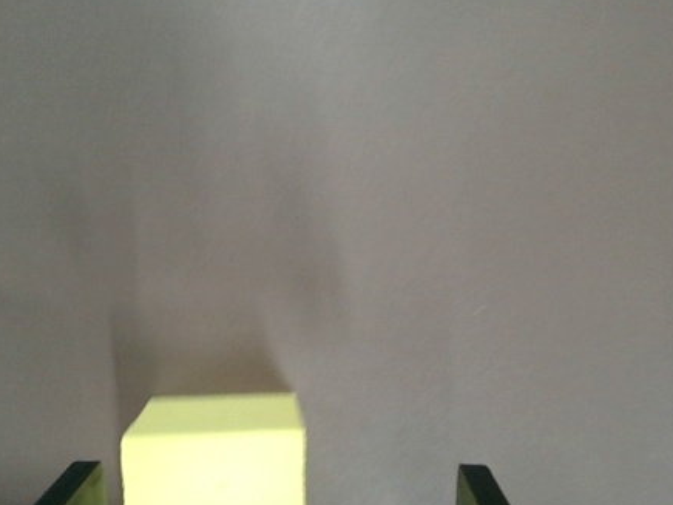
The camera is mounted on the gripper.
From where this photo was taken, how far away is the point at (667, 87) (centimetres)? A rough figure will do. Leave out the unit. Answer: 29
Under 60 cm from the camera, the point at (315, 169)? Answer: Yes
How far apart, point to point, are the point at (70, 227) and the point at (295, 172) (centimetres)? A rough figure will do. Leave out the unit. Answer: 10
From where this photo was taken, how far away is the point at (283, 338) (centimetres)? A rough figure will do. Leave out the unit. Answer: 26
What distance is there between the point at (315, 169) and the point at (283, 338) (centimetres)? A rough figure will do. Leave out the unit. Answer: 8
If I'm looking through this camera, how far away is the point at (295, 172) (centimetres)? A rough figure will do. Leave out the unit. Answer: 26
